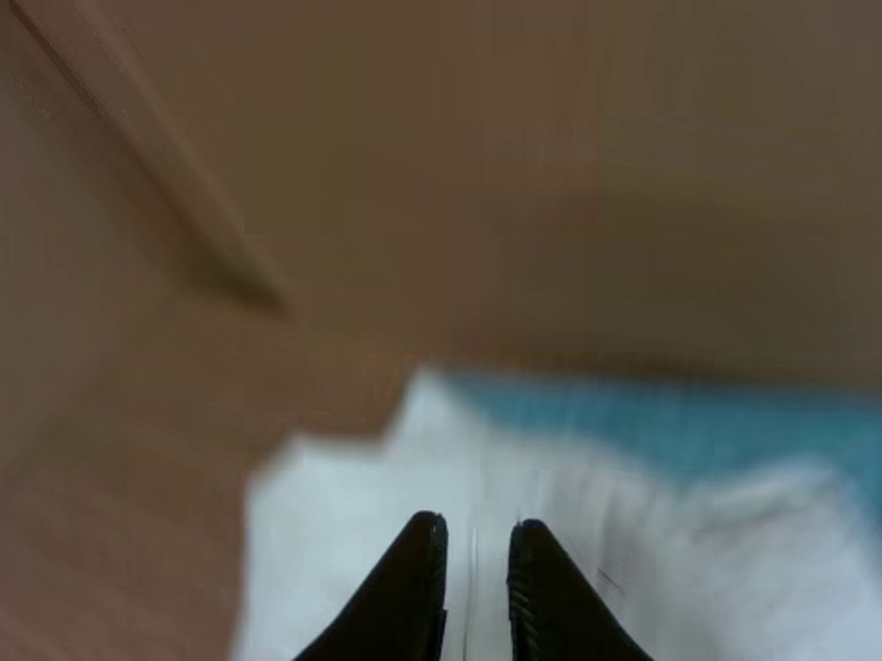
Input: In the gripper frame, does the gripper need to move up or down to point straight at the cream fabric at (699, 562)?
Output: Down.
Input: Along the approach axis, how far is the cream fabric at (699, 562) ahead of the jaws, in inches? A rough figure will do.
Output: Approximately 4 inches.
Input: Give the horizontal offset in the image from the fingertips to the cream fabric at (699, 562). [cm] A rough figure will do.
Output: 9 centimetres right.
